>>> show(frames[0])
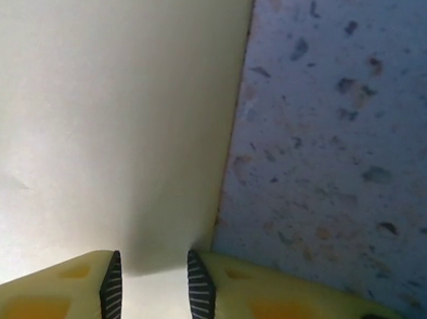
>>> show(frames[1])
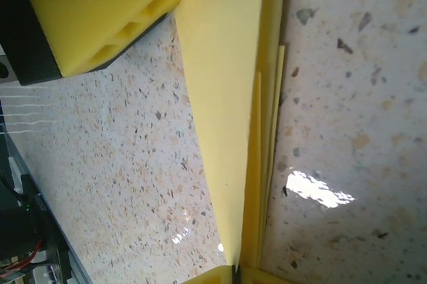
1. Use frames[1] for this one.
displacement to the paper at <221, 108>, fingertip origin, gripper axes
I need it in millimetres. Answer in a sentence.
The three-part move needed to put the fingertips on the paper at <221, 108> is 5 mm left, 54 mm up and 13 mm forward.
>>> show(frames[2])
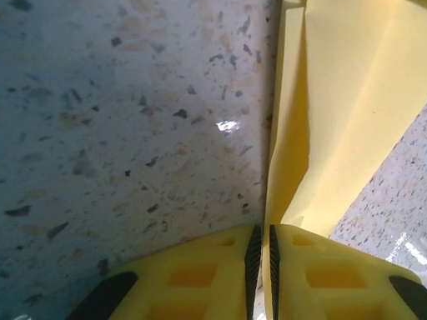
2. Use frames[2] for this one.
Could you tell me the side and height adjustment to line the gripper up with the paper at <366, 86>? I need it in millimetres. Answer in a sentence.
You point straight at the paper at <366, 86> after moving 31 mm right and 37 mm up.
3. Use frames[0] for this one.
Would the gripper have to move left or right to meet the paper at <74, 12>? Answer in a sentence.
To bring the tool in line with the paper at <74, 12>, nudge it left.
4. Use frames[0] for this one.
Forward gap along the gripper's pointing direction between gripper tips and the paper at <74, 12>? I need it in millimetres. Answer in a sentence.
For the fingertips to be even with the paper at <74, 12>, the arm must advance 5 mm.
